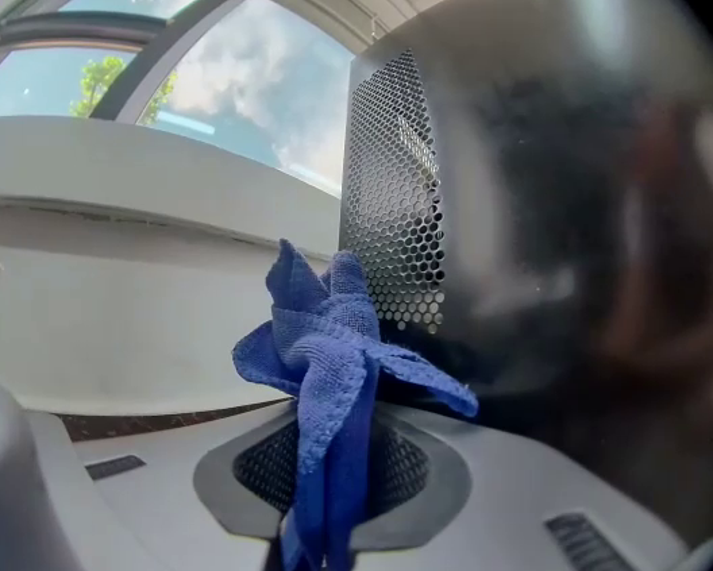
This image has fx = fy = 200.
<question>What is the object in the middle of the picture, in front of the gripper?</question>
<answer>It is a crumpled cloth.</answer>
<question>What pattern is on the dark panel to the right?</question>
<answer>It has a patch of many small round holes packed closely together.</answer>
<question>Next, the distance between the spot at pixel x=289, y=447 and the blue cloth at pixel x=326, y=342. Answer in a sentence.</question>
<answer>Measured point to point, the spot at pixel x=289, y=447 and the blue cloth at pixel x=326, y=342 are 5 cm apart.</answer>
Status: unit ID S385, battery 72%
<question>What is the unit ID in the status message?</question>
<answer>The unit ID is S385.</answer>
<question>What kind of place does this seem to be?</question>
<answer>Indoors, beside a window</answer>
